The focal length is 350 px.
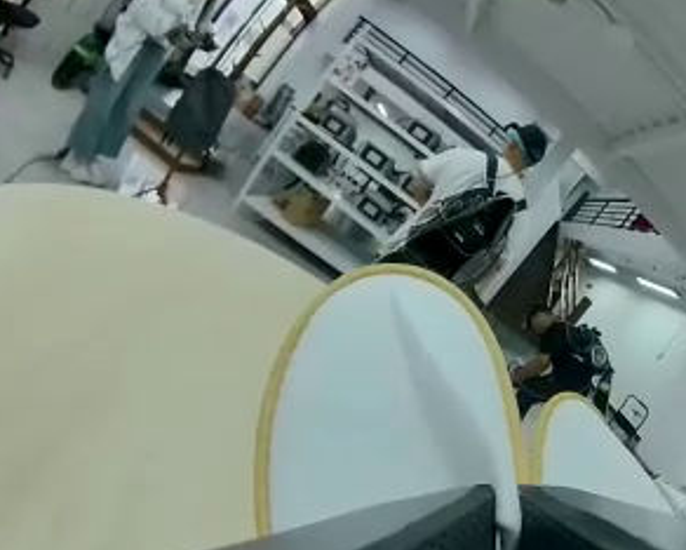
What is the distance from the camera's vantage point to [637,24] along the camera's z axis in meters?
1.547

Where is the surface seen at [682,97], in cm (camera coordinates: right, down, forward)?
(206.3, -131.5, 151.0)

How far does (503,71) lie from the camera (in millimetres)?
3234

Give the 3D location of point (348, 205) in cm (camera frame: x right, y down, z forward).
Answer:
(3.9, -62.7, 337.3)

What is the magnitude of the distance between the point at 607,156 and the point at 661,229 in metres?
1.164

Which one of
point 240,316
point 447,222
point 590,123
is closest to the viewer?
point 240,316

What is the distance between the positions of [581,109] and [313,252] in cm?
314.3

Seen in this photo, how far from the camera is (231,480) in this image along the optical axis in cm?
35.3

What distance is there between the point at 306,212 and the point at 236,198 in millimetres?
819

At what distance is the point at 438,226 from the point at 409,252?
5.99 inches

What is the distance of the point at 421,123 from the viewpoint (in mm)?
3182

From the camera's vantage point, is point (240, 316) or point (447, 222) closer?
point (240, 316)

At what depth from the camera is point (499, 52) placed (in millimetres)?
3194

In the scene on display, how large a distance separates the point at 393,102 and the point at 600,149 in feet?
7.282

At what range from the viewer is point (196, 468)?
34.7 cm

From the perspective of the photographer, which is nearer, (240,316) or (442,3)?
(240,316)

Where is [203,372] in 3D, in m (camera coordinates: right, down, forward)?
(-0.184, 0.119, 0.478)

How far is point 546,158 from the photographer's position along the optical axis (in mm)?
3186

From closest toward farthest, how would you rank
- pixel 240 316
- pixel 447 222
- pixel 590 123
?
pixel 240 316
pixel 447 222
pixel 590 123

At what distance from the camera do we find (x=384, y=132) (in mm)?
3298

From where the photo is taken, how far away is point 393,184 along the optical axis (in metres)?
3.145

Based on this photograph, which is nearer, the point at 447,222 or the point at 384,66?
the point at 447,222

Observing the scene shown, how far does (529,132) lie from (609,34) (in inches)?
41.04
